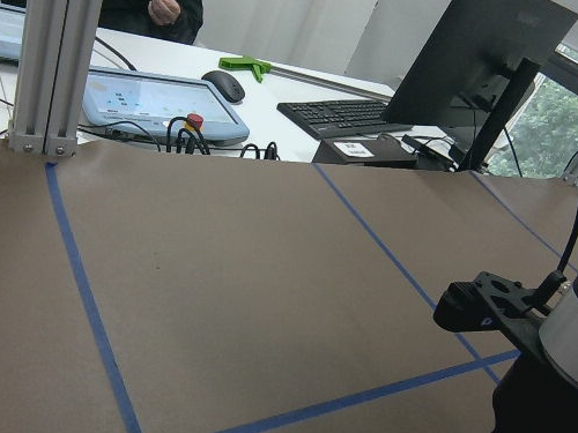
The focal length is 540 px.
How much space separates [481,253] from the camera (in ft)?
2.698

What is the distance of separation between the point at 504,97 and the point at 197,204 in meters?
0.791

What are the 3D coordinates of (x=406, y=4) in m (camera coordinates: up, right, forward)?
(0.934, 0.515, 2.345)

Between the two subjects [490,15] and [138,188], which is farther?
[490,15]

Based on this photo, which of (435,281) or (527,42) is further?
(527,42)

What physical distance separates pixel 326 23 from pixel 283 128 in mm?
1470

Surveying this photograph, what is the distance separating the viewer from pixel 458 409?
1.740 ft

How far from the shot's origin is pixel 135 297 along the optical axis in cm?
49.0

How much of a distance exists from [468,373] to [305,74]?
44.13 inches

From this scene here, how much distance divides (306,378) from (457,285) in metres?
0.178

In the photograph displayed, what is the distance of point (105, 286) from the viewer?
48.7 cm

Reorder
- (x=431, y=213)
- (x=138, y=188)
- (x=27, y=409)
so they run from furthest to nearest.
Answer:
(x=431, y=213) > (x=138, y=188) > (x=27, y=409)

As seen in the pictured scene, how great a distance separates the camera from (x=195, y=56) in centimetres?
133.0

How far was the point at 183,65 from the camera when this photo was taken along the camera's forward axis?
1.253 meters

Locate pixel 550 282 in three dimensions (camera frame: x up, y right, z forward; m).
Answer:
(-0.044, 0.177, 0.359)

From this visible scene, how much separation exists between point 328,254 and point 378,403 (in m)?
0.211

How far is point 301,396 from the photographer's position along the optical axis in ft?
1.544

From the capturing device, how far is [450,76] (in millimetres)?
1063

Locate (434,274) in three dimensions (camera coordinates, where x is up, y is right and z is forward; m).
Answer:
(-0.078, 0.195, 0.719)

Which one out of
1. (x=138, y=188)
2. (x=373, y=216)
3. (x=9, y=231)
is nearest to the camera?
(x=9, y=231)

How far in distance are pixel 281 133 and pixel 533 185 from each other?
1.883 ft

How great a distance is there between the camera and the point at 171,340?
467 millimetres

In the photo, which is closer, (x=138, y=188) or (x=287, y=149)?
(x=138, y=188)
